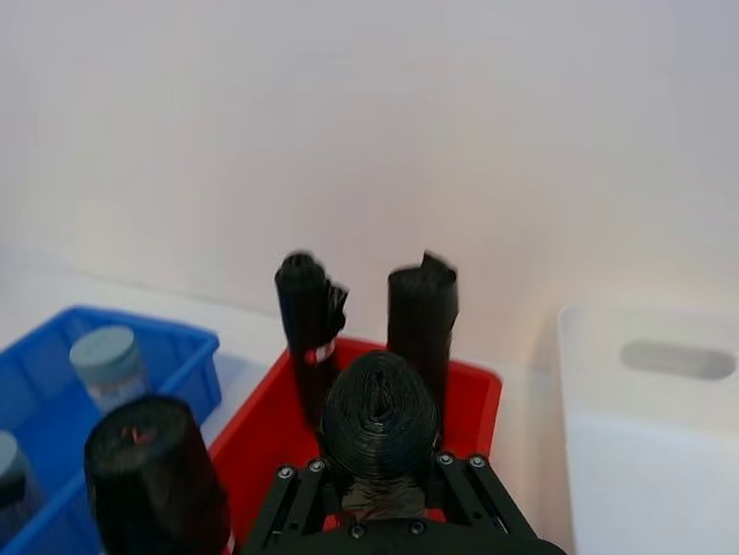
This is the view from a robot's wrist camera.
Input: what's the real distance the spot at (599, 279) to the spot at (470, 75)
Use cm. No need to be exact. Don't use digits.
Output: twenty centimetres
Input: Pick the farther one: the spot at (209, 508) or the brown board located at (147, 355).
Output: brown board not found
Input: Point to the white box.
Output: (648, 405)
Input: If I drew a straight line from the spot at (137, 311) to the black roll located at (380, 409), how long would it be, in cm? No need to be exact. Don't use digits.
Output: fifty-two centimetres
